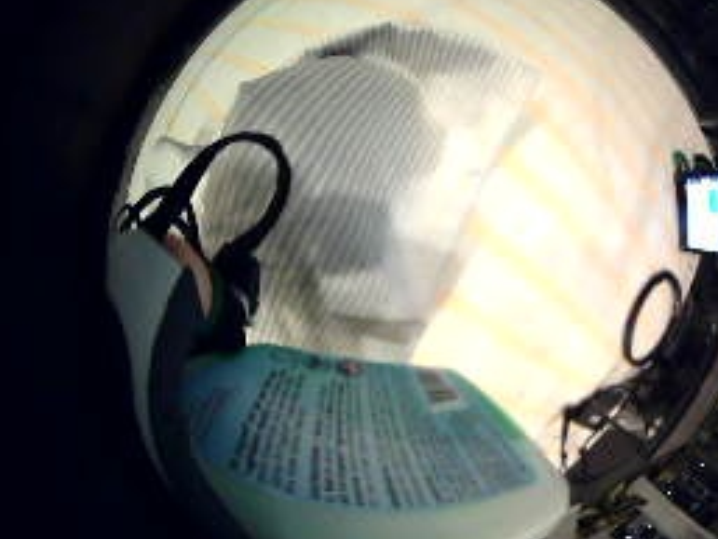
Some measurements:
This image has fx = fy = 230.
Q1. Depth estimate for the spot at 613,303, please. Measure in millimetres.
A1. I'd say 134mm.

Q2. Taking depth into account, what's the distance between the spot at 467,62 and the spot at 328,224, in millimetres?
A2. Best guess: 165mm.

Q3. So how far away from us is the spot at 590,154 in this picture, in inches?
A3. Close to 5in.

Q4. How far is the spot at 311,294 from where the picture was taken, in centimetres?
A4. About 18cm from the camera.

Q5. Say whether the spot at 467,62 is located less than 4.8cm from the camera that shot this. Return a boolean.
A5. false

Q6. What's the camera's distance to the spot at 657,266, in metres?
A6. Estimated at 0.10m.

